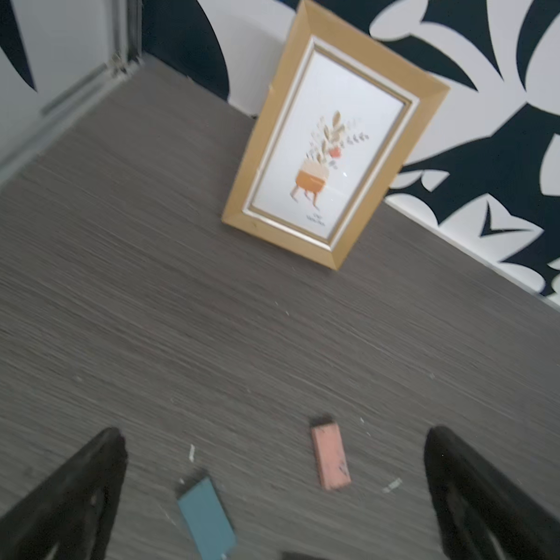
If the blue eraser at pixel x=200, y=503 got shoved away from the salmon eraser at pixel x=324, y=433, would it move to the right from the camera's view?

No.

If the salmon eraser at pixel x=324, y=433 is pushed straight away from the blue eraser at pixel x=200, y=503, which way does the salmon eraser at pixel x=324, y=433 slide in the image, right or left?

Right.

